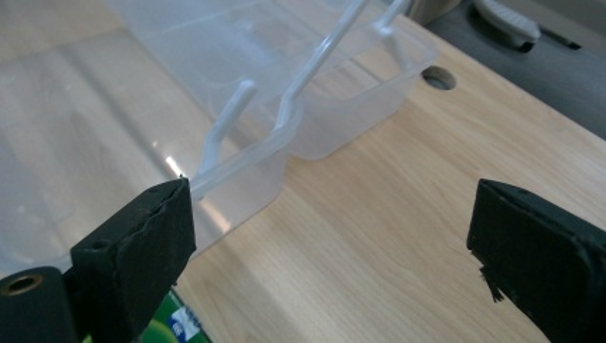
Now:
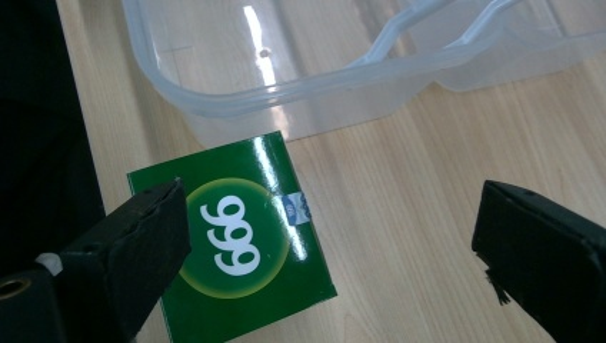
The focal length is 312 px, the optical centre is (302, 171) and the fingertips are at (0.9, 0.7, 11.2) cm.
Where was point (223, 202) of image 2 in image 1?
out of view
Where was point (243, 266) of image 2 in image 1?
out of view
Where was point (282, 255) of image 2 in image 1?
out of view
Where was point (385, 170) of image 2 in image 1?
[289, 247]
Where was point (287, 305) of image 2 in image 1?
out of view
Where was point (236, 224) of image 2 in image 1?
out of view
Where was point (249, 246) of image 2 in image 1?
out of view
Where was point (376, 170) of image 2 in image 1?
[281, 251]
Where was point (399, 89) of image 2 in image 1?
[261, 176]
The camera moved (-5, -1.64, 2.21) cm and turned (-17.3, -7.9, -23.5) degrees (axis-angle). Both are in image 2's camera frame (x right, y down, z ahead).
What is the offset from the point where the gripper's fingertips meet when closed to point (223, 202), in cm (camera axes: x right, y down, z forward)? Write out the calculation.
In image 1: out of view, so can't triangulate
Depth ≈ 14.6 cm
Right of the camera = (x - centre x) × depth / focal length = (223 - 302) × 14.6 / 312 = -3.7 cm
Down from the camera = (y - centre y) × depth / focal length = (202 - 171) × 14.6 / 312 = 1.5 cm
Offset = (right, down, depth) - fingertips = (-3.7, 1.5, 14.6) - (0.9, 0.7, 11.2) = (-4.6, 0.8, 3.4) cm
Between the fingers? no
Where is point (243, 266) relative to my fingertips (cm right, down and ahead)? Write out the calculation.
In image 1: out of view, so can't triangulate
Depth ≈ 14.0 cm
Right of the camera = (x - centre x) × depth / focal length = (243 - 302) × 14.0 / 312 = -2.6 cm
Down from the camera = (y - centre y) × depth / focal length = (266 - 171) × 14.0 / 312 = 4.3 cm
Offset = (right, down, depth) - fingertips = (-2.6, 4.3, 14.0) - (0.9, 0.7, 11.2) = (-3.5, 3.6, 2.8) cm
Between the fingers? no
